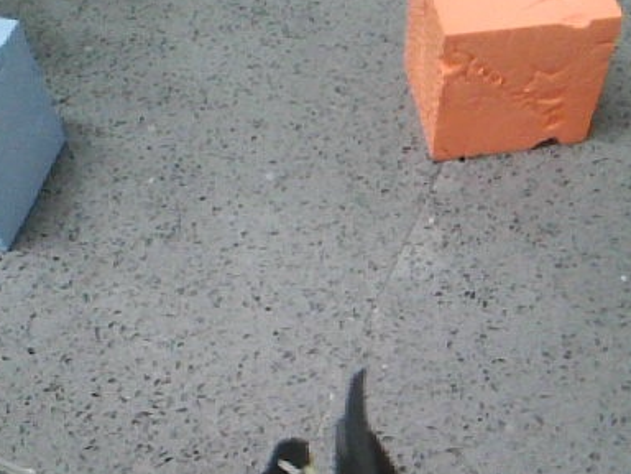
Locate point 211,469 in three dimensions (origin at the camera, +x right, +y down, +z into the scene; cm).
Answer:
(-3.2, 7.1, 24.4)

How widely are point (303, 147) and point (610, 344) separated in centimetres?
14.2

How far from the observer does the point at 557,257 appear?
0.956 feet

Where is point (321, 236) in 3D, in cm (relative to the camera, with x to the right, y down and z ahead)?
(0.2, 0.0, 30.2)

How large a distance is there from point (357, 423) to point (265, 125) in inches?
9.46

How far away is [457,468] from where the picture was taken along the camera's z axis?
242 mm

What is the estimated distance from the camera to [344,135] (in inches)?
13.25

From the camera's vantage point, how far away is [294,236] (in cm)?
30.3

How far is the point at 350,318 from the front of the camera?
0.278 m

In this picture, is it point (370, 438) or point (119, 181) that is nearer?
point (370, 438)

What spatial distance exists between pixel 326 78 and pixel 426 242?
4.00 inches

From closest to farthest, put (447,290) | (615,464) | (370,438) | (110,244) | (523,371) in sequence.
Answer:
(370,438)
(615,464)
(523,371)
(447,290)
(110,244)

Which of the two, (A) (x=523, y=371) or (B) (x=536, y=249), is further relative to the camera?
(B) (x=536, y=249)

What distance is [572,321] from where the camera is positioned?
274 millimetres

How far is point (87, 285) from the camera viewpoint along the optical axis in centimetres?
29.2

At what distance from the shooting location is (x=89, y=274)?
0.295m

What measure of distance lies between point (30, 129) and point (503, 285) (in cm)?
18.5

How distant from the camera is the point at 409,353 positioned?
0.880 ft

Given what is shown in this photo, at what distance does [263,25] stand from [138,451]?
21.8 cm

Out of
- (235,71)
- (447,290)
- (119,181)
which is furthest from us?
(235,71)

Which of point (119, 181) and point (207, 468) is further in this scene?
point (119, 181)

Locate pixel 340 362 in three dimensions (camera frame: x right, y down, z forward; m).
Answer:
(0.008, 0.042, 0.267)

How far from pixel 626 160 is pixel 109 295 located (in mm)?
204
